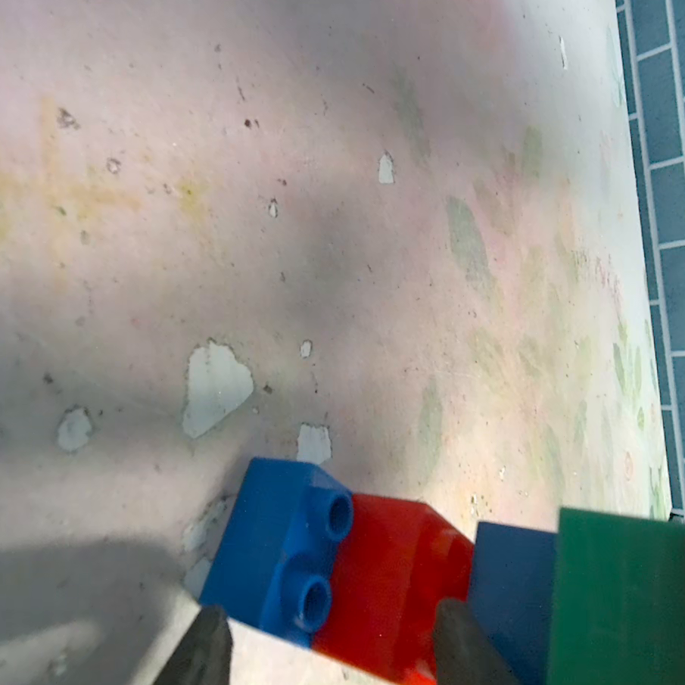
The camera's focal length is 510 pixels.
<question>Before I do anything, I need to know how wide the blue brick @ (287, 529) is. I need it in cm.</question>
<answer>approximately 2.4 cm</answer>
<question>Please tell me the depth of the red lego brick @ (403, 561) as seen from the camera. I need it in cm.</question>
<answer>approximately 10.1 cm</answer>
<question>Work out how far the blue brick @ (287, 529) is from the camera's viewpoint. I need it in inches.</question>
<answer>approximately 4.0 in</answer>
